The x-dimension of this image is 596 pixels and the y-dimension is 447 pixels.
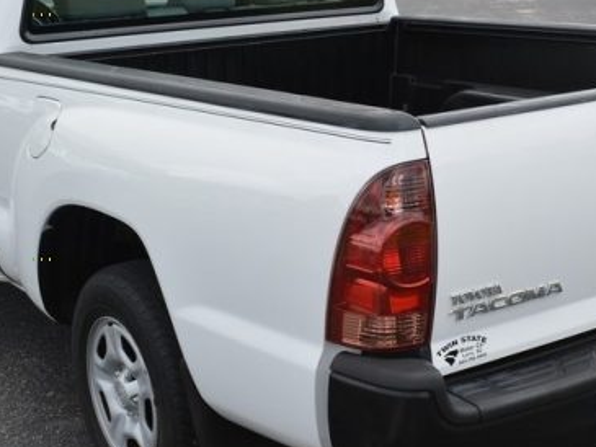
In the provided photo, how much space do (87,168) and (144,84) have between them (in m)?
0.35

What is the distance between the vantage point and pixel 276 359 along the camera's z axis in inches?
110

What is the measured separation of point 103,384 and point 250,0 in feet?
6.45

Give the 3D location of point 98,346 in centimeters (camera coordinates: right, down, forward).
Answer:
(-62, 38, 372)

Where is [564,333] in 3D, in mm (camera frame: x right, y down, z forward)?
(654, 271, 2856)

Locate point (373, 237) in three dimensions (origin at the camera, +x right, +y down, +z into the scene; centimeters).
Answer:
(17, 3, 257)

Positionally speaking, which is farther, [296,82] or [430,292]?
[296,82]

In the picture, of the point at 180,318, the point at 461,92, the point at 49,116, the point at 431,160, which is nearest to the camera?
the point at 431,160

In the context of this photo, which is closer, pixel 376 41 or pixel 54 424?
pixel 54 424

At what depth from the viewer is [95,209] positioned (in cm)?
346

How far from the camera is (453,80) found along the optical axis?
16.7 ft

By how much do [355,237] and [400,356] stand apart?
0.99ft

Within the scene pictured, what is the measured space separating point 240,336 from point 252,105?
1.88ft

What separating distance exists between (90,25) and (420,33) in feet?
4.92

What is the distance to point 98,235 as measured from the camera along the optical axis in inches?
152

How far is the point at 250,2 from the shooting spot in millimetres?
4964

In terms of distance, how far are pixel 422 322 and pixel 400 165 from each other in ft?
1.22

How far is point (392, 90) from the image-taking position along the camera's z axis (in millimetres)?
5347

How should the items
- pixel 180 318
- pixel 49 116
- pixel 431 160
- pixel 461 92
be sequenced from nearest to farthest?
pixel 431 160 → pixel 180 318 → pixel 49 116 → pixel 461 92

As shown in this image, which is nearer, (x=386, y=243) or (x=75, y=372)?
(x=386, y=243)

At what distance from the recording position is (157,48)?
15.5ft

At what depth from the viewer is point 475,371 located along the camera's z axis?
2.76 meters

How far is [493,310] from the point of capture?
2730mm
